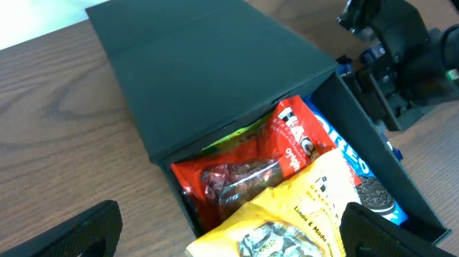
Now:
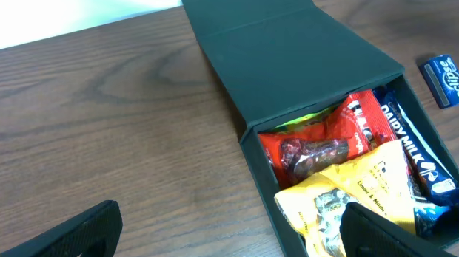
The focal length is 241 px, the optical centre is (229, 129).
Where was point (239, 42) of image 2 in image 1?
[150, 56]
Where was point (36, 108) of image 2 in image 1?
out of view
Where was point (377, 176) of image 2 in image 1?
[315, 198]
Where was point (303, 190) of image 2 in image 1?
[221, 235]
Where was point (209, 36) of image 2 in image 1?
[118, 53]
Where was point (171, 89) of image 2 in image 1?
[75, 123]
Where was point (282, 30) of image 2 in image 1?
[201, 36]
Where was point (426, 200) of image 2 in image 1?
[382, 212]
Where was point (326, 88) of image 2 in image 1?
[244, 100]
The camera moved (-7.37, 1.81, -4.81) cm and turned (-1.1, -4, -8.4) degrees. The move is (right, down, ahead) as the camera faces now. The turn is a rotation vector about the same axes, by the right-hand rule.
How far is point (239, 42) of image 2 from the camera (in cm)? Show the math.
Same point in image 1: (150, 56)
Lens distortion: small
With the camera's turn undone = (150, 56) rotated by (1.1, 4, 8.4) degrees = (179, 43)
Parallax in x = 179 - 239 = -60 px
Pixels from centre = 179 - 229 = -50 px
Depth = (focal length × move right - pixels from centre × move ahead) / parallax = (241 × (-7.37) - (-50) × (-4.81)) / (-60) = (-1776.17 - 240.5) / (-60) = -2016.67 / (-60) = 33.6 cm
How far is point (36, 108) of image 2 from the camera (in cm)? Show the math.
Same point in image 1: out of view, so can't triangulate
Depth ≈ 31.2 cm
